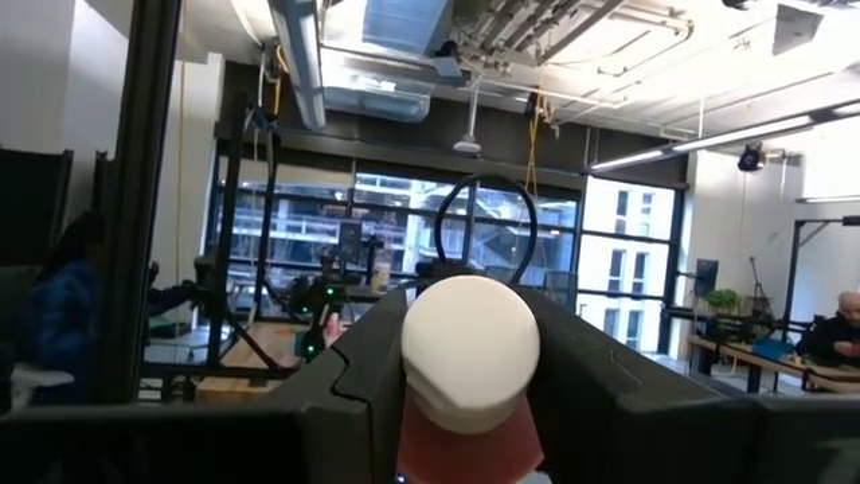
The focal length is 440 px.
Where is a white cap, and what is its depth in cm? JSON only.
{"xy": [470, 343], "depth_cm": 8.5}
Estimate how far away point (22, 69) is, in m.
2.275
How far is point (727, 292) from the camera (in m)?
3.588
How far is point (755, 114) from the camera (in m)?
3.745
